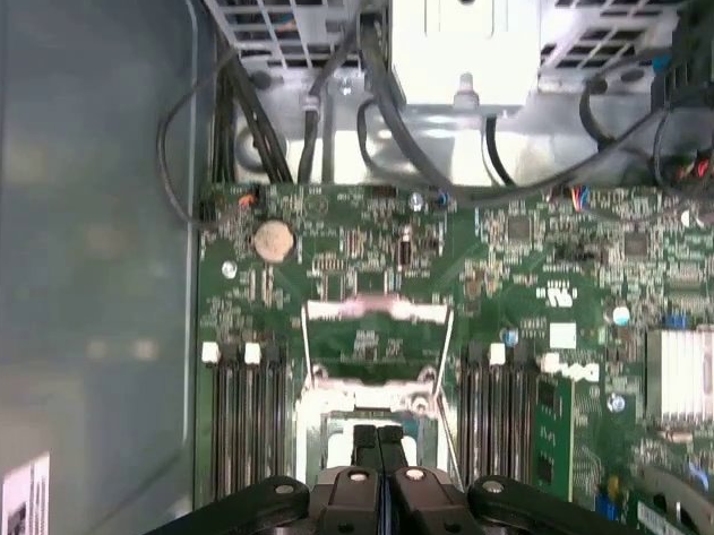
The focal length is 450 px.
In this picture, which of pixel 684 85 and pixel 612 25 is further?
pixel 612 25

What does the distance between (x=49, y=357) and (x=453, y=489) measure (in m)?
0.12

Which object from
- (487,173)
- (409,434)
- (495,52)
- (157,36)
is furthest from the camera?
(487,173)

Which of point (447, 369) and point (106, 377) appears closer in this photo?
point (106, 377)

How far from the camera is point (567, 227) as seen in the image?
8.85 inches

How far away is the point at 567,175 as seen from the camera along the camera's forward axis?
21.5 cm

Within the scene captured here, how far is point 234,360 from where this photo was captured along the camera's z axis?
0.21 meters

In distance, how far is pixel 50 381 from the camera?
0.413 ft

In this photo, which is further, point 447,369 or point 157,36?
point 447,369

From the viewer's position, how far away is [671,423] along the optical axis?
21.9 centimetres

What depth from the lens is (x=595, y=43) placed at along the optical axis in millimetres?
208

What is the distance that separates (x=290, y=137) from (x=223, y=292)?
92 mm

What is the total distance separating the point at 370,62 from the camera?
159 millimetres

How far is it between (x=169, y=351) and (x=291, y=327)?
5.8 cm

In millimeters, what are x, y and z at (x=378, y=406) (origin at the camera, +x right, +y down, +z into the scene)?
(10, 68, 219)

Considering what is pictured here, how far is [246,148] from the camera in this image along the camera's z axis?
24.6 cm

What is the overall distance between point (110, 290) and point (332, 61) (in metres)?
0.15

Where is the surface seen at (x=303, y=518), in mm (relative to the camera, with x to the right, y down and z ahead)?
(-12, 59, 104)

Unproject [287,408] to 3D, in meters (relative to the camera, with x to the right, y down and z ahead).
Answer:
(-0.035, 0.071, 0.225)

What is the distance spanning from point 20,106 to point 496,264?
0.20 m

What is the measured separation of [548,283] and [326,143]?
0.448ft

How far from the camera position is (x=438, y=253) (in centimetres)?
22.6

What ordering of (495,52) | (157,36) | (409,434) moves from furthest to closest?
(409,434)
(157,36)
(495,52)
